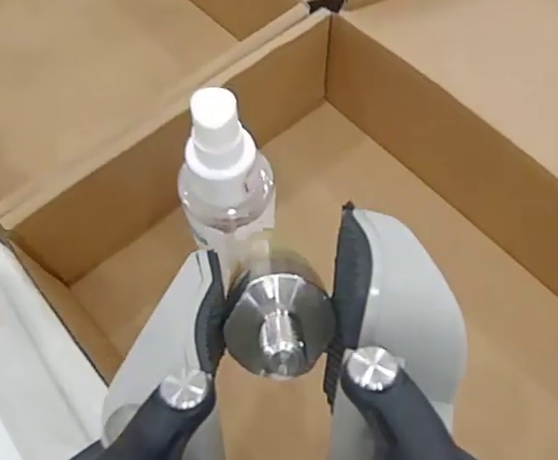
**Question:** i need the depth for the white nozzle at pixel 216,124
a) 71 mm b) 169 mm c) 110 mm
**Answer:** b

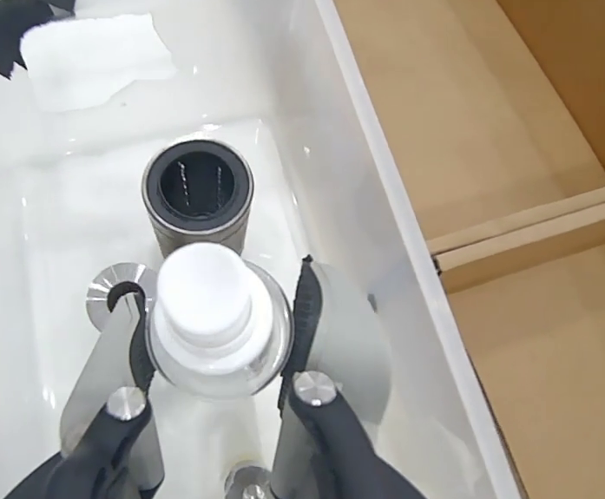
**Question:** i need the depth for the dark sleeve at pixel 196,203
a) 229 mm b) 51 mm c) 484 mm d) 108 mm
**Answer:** a

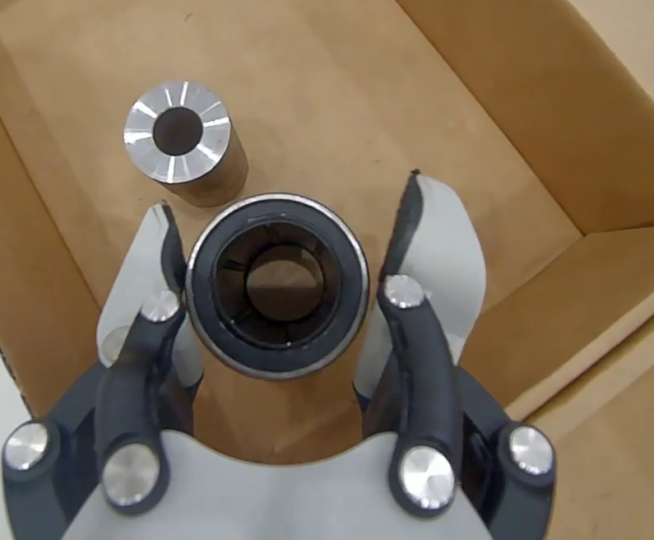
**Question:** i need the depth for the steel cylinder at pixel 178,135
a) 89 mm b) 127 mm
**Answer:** b

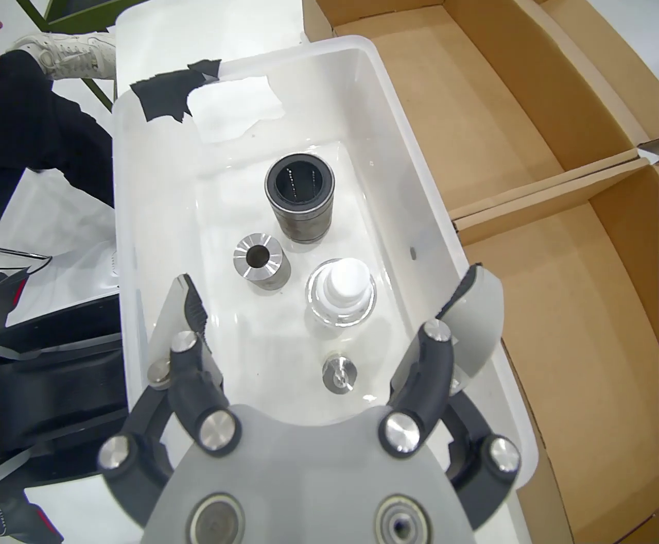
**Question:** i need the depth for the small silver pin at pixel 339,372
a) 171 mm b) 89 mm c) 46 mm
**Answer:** a

